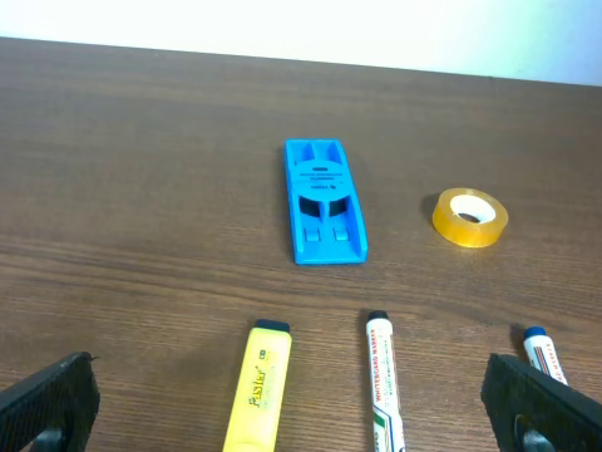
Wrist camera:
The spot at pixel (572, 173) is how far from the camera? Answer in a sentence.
Looking through the camera, the spot at pixel (572, 173) is about 419 mm away.
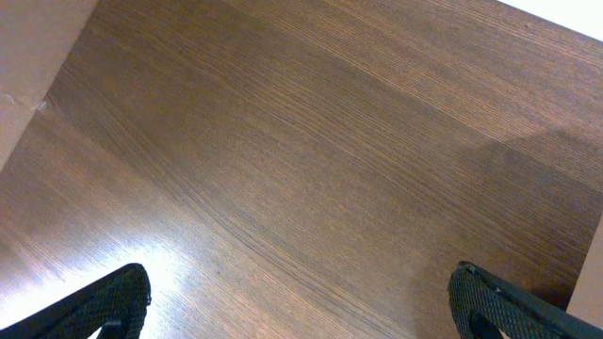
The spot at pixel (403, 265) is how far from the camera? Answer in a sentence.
Looking through the camera, the spot at pixel (403, 265) is about 356 mm away.
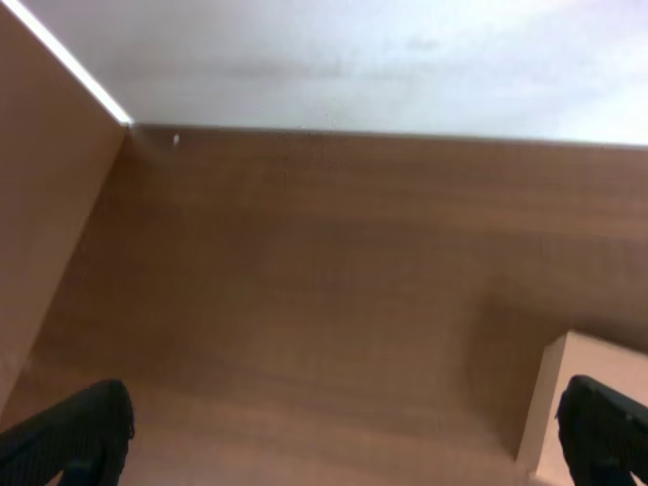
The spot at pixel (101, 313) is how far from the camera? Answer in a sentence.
Looking through the camera, the spot at pixel (101, 313) is about 661 mm away.
